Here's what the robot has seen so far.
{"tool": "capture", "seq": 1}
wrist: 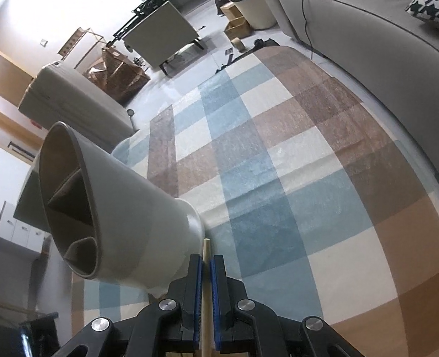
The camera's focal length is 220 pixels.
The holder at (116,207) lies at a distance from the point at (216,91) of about 29 cm.
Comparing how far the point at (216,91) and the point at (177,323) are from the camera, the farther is the point at (216,91).
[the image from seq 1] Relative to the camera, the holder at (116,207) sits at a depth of 14 cm.
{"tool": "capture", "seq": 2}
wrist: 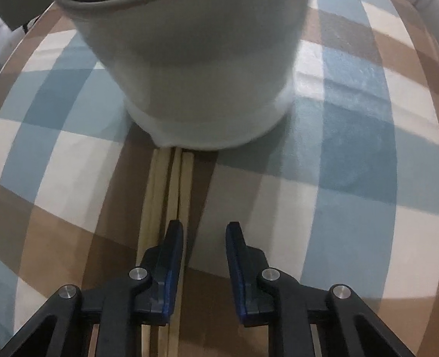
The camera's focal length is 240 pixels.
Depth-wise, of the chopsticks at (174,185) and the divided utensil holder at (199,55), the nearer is the divided utensil holder.
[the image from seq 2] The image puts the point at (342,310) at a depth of 6 cm.
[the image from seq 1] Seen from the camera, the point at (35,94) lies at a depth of 75 cm.
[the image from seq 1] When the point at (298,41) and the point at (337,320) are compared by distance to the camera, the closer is the point at (337,320).
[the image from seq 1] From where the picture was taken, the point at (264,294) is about 17 cm away.
